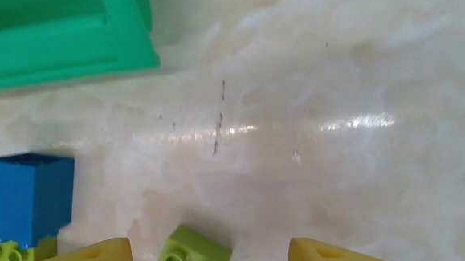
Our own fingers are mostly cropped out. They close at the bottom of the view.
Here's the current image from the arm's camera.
**Question:** In which direction and by how much should the end effector translate sideways to align with the loose blue lego at pixel (26, 195), in centimeters?
**Answer:** 8.8 cm left.

**Question:** Robot self-check: advance 4 cm in gripper direction; still short of the loose blue lego at pixel (26, 195)? (yes/no)
**Answer:** Yes.

